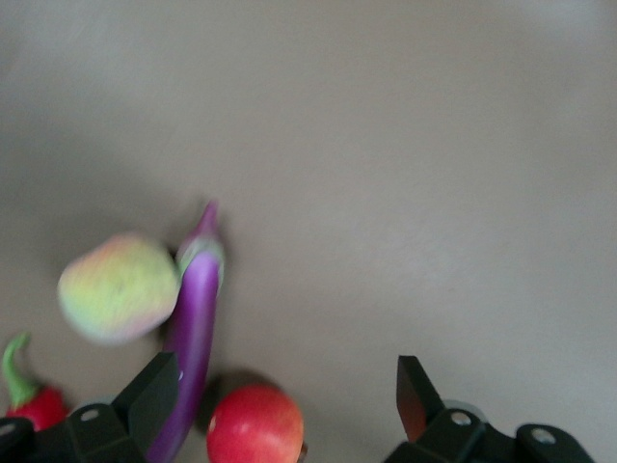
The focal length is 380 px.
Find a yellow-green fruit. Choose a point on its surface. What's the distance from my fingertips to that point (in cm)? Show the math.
Where the fingertips would meet: pixel (288, 377), depth ≈ 16.4 cm
Yellow-green fruit: pixel (119, 289), depth ≈ 24.4 cm
Forward = object depth - fingertip depth = 24.4 - 16.4 = 8.0 cm
Right of the fingertips ≈ -11.6 cm
Down from the fingertips ≈ -2.7 cm
Total distance = √(forward² + right² + down²) = √(8.0² + (-11.6)² + (-2.7)²) = 14.3 cm
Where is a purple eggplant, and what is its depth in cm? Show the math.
Location: (200, 258)
Opposite edges: (169, 330), (212, 337)
Apparent size = √((212 - 169)² + (337 - 330)²) = 44 px
True size ≈ 3.3 cm
Depth = focal length · true size / apparent size = 380 · 3.3 / 44 = 28.5 cm
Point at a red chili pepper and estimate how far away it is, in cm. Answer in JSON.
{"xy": [37, 402], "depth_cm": 29.2}
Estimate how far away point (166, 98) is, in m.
0.297
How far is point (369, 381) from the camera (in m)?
0.362
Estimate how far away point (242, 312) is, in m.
0.331
